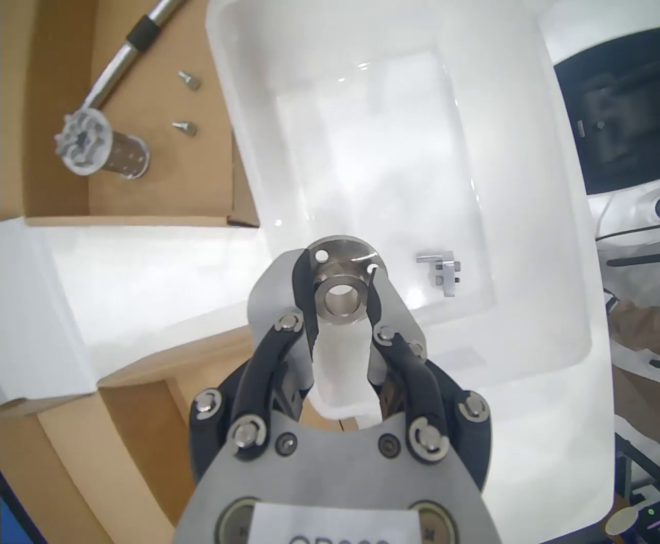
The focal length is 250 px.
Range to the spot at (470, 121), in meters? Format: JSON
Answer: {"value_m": 0.232}
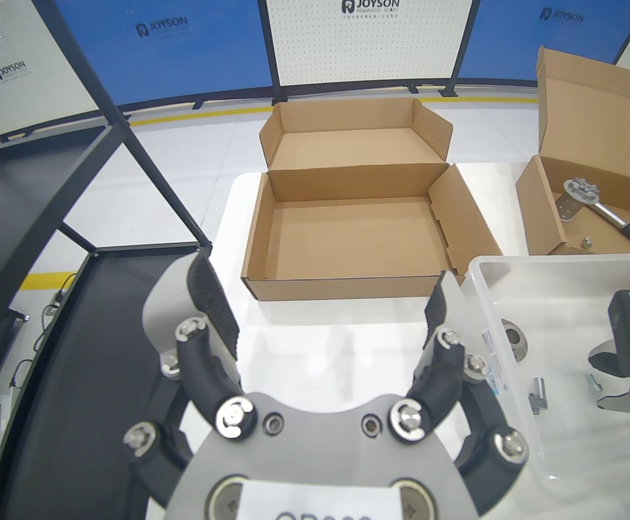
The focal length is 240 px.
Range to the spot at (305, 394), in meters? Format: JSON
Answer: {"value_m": 0.265}
